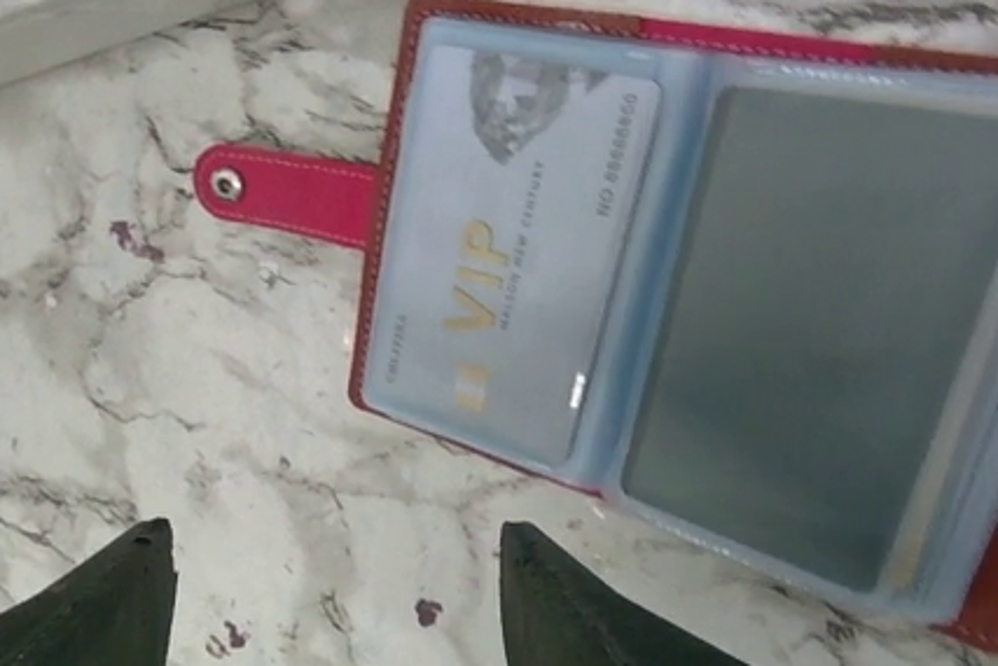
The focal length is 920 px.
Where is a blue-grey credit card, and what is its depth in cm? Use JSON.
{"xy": [527, 148], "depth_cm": 19.9}
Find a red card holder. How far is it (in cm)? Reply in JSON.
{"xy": [323, 199], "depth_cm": 24.1}
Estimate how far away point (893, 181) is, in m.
0.15
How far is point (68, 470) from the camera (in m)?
0.34
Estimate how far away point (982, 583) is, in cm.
16.8
